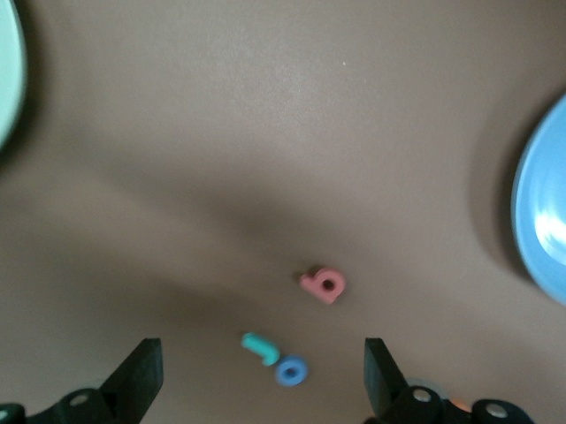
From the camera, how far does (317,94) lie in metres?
0.246

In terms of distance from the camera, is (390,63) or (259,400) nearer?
(390,63)

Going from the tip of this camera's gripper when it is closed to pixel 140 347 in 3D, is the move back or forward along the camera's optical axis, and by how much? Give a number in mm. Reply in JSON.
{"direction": "back", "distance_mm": 27}

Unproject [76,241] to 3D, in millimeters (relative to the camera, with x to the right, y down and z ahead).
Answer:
(-159, 20, 259)

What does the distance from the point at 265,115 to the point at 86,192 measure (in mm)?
144

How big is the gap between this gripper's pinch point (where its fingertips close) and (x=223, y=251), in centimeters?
11.7

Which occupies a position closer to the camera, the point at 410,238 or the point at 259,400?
the point at 410,238

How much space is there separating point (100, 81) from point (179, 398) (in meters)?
0.264

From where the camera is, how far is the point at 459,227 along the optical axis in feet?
0.913

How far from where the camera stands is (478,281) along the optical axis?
0.955ft

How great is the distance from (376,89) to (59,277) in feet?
0.920

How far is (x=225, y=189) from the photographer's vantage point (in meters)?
0.258

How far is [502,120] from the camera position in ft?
0.850

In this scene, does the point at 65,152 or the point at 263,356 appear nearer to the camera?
the point at 65,152

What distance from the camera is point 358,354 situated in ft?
0.986

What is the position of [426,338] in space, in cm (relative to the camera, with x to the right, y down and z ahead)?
(12.5, 10.9, 30.1)

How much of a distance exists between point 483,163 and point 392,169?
73mm

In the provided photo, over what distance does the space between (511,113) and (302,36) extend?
0.553 ft

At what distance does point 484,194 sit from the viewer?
273mm

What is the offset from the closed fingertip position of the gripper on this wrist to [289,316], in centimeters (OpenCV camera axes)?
(1.4, 2.2, 12.3)

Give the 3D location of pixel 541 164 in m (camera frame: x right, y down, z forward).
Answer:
(0.198, -0.040, 0.263)

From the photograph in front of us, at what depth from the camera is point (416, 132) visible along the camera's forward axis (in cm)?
25.7

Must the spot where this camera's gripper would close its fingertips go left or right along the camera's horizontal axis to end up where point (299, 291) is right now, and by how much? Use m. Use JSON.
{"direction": "right", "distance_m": 0.022}

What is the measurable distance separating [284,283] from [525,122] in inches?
8.88

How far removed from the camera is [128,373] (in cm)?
11.9
